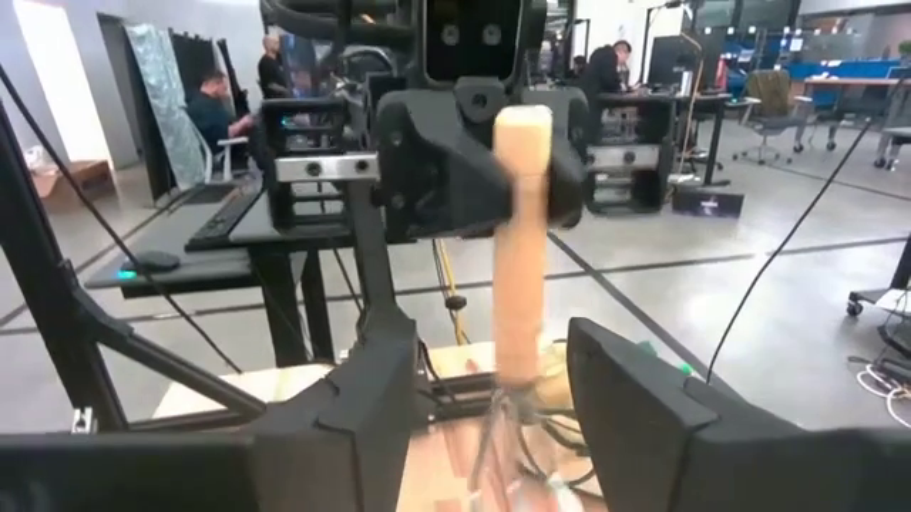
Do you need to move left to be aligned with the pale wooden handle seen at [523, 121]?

No

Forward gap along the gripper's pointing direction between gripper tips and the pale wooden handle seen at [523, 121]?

4 cm

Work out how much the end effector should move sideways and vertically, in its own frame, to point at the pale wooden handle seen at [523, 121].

Right 1 cm, up 5 cm

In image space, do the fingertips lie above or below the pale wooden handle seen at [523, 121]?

Below

